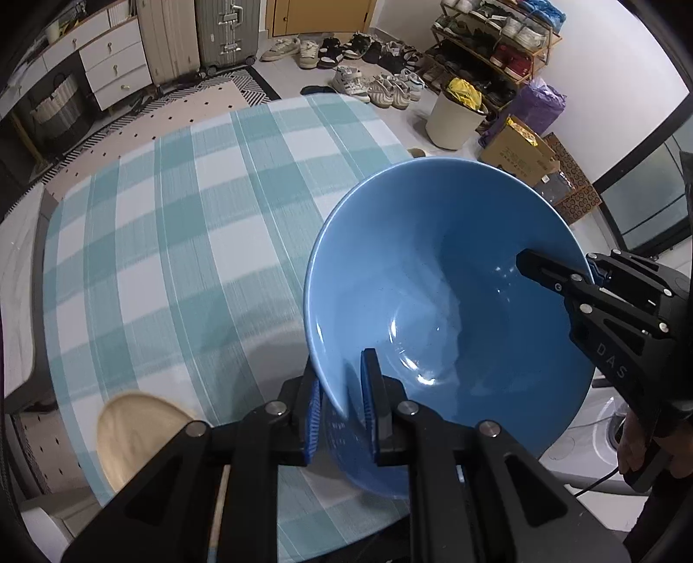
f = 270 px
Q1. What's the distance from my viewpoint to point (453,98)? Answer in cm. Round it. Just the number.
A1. 84

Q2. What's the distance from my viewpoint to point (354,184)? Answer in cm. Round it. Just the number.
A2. 37

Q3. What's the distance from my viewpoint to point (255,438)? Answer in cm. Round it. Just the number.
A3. 6

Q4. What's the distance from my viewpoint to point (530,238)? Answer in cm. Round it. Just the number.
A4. 14

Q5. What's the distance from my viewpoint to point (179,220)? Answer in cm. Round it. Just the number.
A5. 30

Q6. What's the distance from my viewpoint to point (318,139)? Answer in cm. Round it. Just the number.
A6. 39

